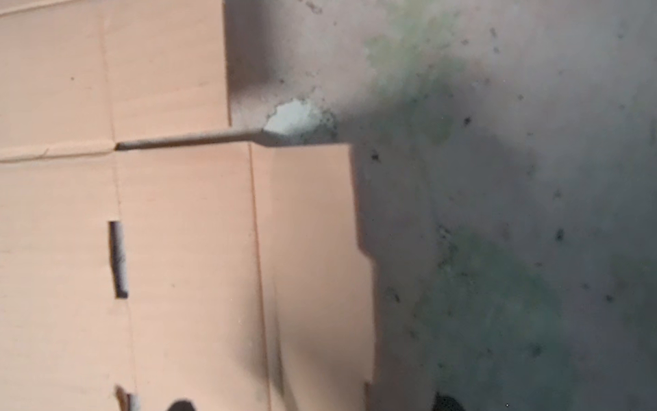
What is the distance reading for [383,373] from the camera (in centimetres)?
11.3

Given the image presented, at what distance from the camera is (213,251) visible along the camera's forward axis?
4.72 inches

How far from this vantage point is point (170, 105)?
0.384 ft

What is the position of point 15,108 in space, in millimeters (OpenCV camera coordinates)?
(-92, -27, 130)

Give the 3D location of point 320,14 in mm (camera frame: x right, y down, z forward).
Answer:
(-2, -42, 105)

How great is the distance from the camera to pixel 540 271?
0.102m

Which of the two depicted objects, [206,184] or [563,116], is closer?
[563,116]

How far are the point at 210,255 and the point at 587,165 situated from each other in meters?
0.088

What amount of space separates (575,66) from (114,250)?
0.122 metres

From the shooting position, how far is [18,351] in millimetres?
141

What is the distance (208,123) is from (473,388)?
0.084m

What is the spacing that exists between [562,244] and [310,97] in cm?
6.1

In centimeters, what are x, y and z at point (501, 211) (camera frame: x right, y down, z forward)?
(3.7, 0.1, 10.2)

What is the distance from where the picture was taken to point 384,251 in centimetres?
10.9

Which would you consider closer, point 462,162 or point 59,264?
point 462,162

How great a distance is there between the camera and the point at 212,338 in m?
0.123

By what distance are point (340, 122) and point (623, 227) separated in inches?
2.40

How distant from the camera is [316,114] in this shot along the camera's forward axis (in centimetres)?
10.8

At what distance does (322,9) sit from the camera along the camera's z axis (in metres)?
0.104

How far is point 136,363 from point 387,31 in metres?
0.106

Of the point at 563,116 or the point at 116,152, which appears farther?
the point at 116,152
